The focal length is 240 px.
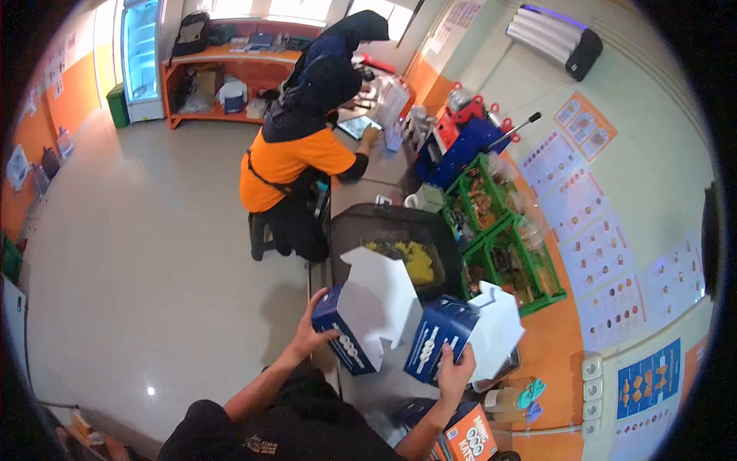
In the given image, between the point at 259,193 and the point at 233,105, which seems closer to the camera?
the point at 259,193

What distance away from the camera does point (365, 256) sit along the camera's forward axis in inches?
18.98

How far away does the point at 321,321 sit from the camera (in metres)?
0.408

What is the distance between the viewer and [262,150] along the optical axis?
0.850 metres

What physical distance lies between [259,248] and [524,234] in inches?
54.42

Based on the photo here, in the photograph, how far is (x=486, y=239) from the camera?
0.725m

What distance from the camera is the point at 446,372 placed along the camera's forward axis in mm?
352

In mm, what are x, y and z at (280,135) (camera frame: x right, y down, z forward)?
(-303, -401, 802)

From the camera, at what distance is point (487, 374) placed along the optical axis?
1.449ft

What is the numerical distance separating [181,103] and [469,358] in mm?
2792

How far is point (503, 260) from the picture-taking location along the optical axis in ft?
2.392

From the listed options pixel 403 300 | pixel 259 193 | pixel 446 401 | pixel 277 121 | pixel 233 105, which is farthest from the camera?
pixel 233 105

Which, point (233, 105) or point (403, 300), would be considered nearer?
point (403, 300)

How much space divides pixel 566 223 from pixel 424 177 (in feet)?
2.208

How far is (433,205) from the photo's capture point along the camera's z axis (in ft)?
2.958

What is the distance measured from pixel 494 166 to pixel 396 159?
0.561 m

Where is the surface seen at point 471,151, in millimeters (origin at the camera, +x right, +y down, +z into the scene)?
(462, -370, 854)

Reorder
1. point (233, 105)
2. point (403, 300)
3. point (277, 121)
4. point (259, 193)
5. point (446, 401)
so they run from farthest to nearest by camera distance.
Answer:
point (233, 105) → point (259, 193) → point (277, 121) → point (403, 300) → point (446, 401)

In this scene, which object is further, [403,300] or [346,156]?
[346,156]

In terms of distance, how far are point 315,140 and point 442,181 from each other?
0.545 meters

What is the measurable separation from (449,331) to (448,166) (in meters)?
0.740

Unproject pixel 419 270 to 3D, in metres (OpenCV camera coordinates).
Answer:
(0.194, 0.096, 0.756)

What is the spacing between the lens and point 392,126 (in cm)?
115.6
